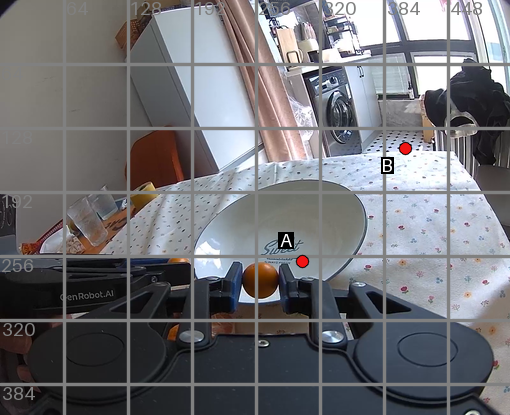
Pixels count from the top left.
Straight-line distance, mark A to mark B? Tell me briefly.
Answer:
approx 2.20 m
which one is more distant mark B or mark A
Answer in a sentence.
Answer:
My answer is mark B.
